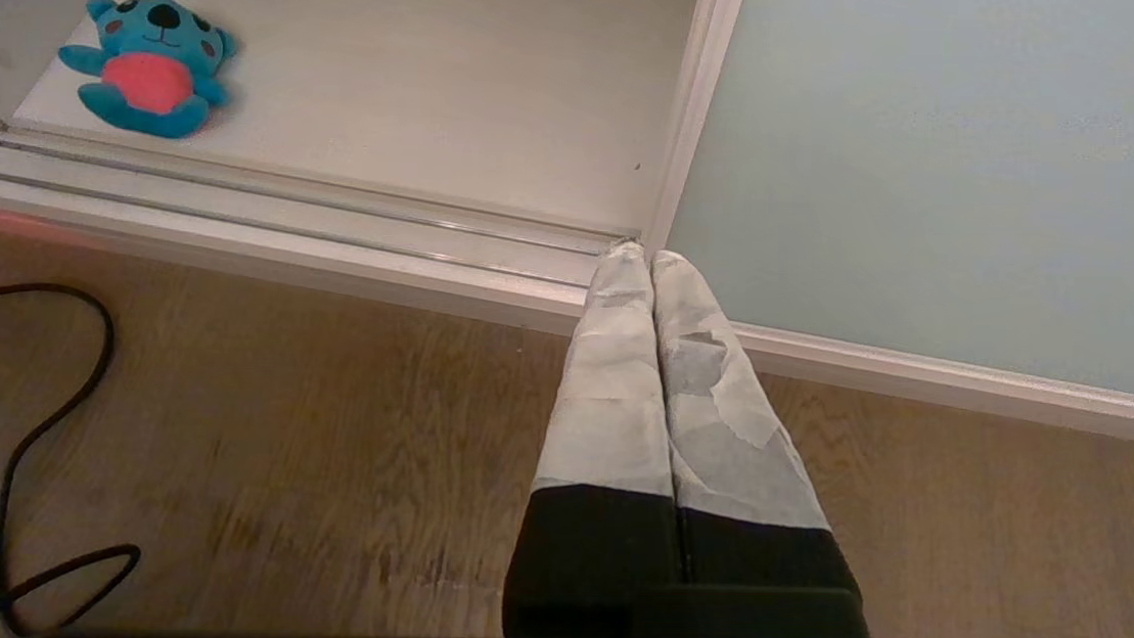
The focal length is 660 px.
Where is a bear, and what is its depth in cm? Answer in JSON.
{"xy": [146, 72], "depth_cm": 69.5}
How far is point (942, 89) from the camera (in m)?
0.385
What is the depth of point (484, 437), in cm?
71.3
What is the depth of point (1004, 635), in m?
0.665
